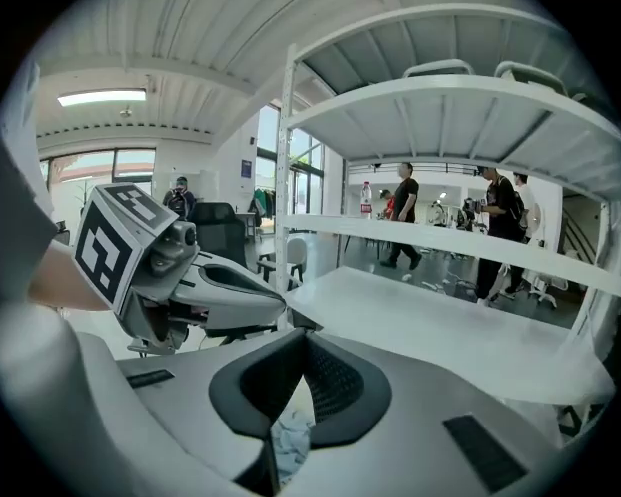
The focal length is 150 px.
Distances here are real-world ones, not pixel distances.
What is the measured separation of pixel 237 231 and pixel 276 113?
4556mm

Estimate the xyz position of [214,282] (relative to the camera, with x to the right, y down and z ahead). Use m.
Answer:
(-0.087, 0.031, 0.121)

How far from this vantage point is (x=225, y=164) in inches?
117.79

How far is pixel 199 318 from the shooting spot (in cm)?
10.1

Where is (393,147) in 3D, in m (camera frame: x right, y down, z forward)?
(0.453, -0.551, 0.670)

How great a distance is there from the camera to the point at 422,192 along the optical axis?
4.24 metres

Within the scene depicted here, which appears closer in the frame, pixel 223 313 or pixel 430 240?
pixel 223 313

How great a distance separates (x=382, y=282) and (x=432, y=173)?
5.46 m

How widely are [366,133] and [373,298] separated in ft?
2.60

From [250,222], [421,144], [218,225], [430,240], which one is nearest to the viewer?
[430,240]

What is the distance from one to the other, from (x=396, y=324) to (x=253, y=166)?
431.4cm

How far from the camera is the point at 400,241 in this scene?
0.34m

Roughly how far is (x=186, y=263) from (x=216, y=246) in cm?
116.0

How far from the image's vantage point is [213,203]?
105.3 cm

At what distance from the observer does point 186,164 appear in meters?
2.35

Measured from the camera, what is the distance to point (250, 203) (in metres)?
3.77

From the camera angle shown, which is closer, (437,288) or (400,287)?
(400,287)

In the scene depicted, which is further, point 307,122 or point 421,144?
point 421,144

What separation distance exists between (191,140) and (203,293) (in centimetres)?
393.4

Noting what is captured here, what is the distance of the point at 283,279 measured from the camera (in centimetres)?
68.9

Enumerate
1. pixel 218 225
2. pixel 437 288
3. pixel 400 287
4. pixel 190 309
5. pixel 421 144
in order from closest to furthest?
pixel 190 309, pixel 421 144, pixel 400 287, pixel 218 225, pixel 437 288

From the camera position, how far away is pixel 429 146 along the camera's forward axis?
562 millimetres

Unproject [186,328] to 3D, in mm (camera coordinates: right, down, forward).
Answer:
(-124, 80, 114)
